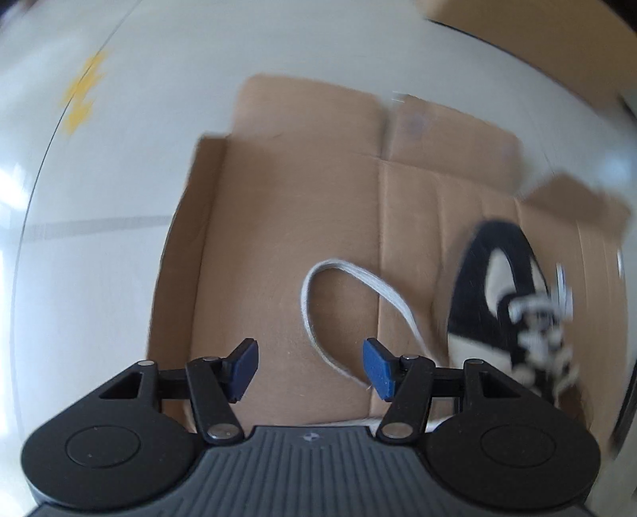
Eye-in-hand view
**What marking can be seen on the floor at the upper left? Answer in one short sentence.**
There is a smudgy yellow mark on the floor.

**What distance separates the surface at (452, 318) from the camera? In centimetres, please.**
17.5 cm

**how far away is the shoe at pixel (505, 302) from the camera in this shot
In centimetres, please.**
16.0 cm

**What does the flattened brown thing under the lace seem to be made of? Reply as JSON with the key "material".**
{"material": "cardboard"}

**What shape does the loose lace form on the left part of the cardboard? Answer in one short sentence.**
It forms an open, curved loop.

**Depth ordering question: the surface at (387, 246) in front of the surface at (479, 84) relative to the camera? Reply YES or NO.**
YES

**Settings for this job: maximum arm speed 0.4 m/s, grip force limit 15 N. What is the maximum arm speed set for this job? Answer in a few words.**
0.4 m/s

